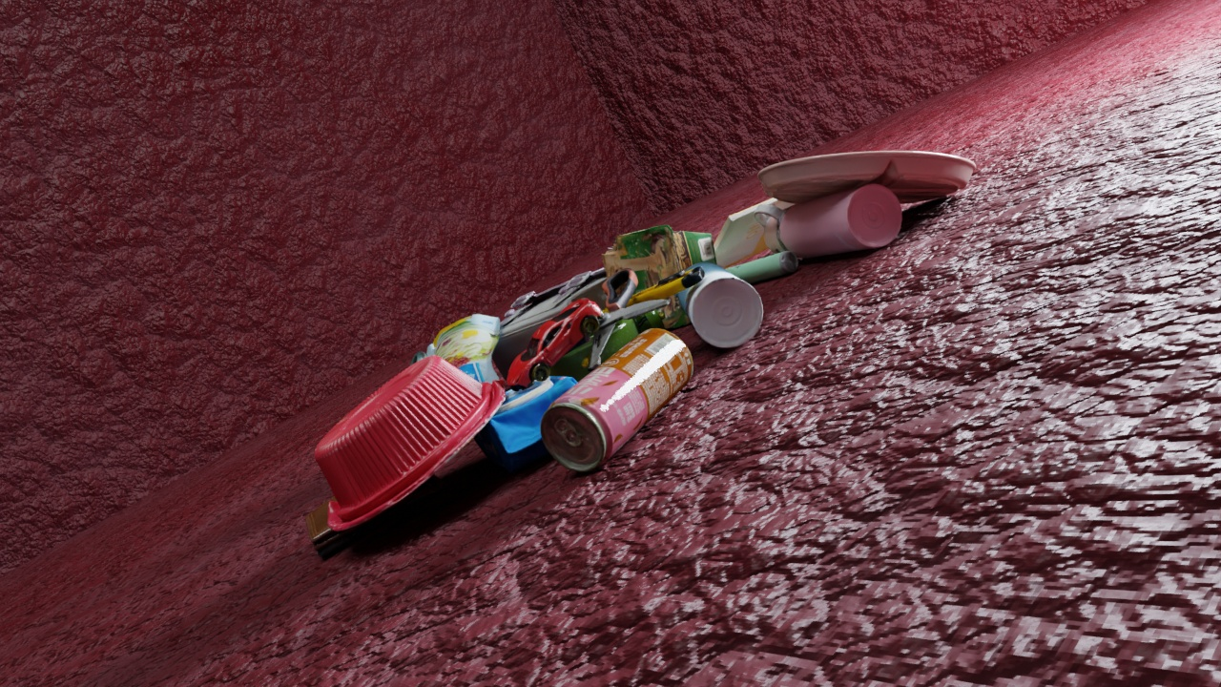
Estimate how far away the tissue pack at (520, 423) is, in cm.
77.7
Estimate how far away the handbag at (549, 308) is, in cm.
114.6
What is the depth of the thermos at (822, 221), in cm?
97.3
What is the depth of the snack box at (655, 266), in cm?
105.6
